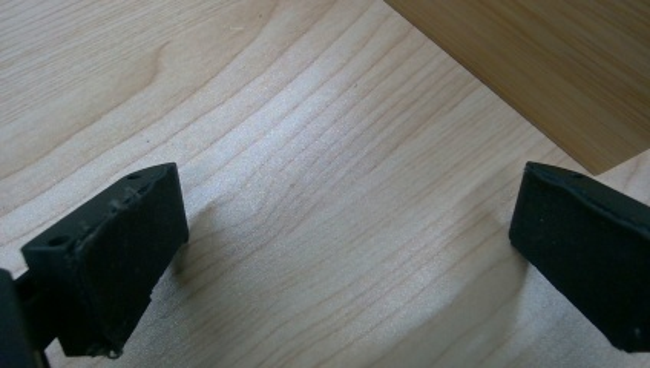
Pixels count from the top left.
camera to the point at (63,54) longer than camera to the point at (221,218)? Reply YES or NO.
YES
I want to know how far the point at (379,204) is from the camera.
10 cm
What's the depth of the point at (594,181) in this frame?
7 cm
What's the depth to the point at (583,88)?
9 cm
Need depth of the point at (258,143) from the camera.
10 cm
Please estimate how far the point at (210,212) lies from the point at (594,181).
9 cm
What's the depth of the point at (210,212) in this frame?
10 cm
